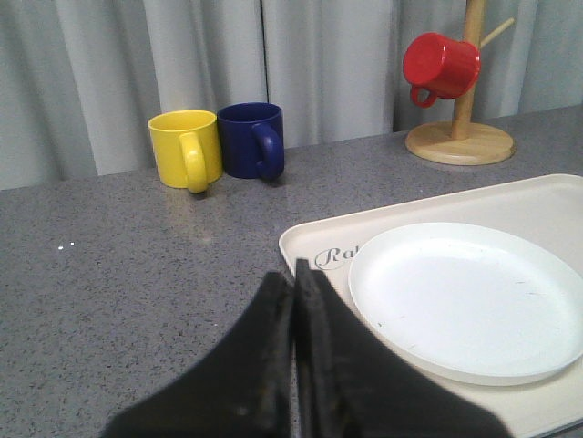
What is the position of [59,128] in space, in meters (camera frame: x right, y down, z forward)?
(-0.329, -0.100, 0.637)

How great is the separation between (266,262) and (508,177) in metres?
0.34

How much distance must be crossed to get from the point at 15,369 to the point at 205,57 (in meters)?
0.45

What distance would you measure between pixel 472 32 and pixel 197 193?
0.41 metres

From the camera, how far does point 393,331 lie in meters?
0.34

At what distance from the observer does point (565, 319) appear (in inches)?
13.48

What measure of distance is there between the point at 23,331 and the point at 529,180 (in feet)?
1.77

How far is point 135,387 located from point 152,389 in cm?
1.3

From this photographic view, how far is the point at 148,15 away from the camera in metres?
0.57

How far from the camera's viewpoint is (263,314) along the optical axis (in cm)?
9.2

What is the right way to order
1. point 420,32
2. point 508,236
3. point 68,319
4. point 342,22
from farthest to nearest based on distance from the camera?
point 420,32, point 342,22, point 508,236, point 68,319

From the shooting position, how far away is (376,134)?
721 mm

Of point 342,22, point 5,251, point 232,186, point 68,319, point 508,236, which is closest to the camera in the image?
point 68,319

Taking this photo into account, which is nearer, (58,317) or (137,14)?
(58,317)

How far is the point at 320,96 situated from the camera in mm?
685

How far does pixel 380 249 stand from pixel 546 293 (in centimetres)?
13.9

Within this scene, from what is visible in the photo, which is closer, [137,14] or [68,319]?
[68,319]

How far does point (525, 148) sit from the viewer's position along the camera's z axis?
2.103 ft

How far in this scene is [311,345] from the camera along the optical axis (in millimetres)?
86

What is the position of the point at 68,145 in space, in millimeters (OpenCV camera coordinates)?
(-322, -77, 648)

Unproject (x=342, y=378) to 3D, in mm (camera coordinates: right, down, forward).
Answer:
(7, 27, 66)

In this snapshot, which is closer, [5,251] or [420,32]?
[5,251]

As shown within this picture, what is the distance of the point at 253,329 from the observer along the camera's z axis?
0.09m
